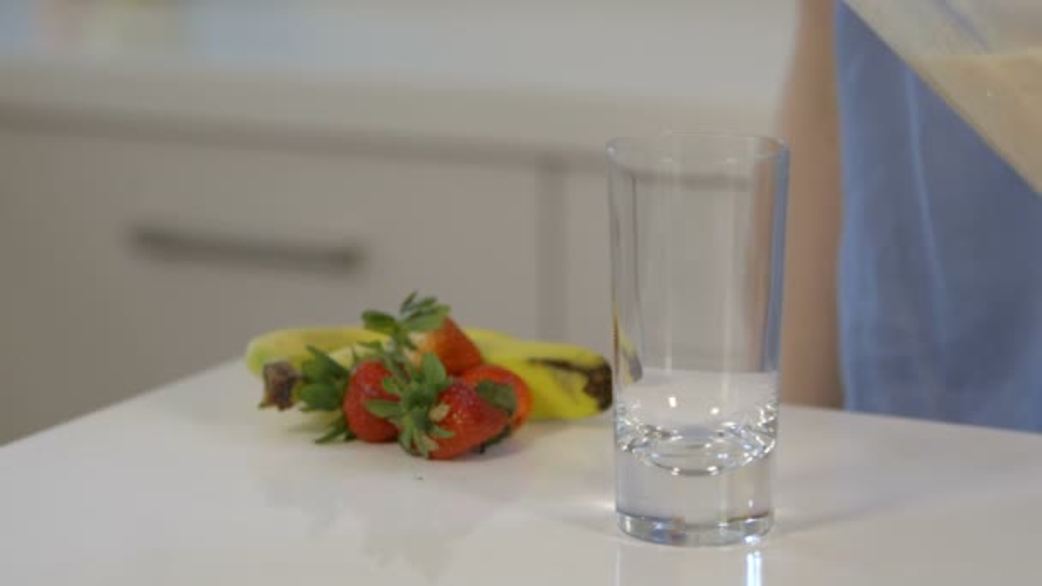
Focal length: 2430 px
Q: open gripper how much for the clear glass tumbler at x=694, y=333? Roughly is fine. Say it as you would aloud.
A: Fifty-seven millimetres
Q: Sanity check: how long is the cabinet handle at x=247, y=247 really? Roughly is fine. Say it as you would aloud.
A: One hundred ninety-four millimetres
Q: Which of these is bigger in the real scene: the glass rim at x=700, y=134 or the clear glass tumbler at x=694, y=333?
A: The clear glass tumbler
Q: the cabinet handle at x=247, y=247 or the glass rim at x=700, y=134 nearer to camera
A: The glass rim
Q: distance camera the red strawberry at x=364, y=394
Roughly is fine. Say it as you would aloud.
A: Nine hundred seventy-five millimetres
Q: Tell me how far into the scene the clear glass tumbler at x=694, y=333 sits, measured from the camera. Roughly is fine. Say it as you would aloud.
A: Eight hundred fifty-eight millimetres
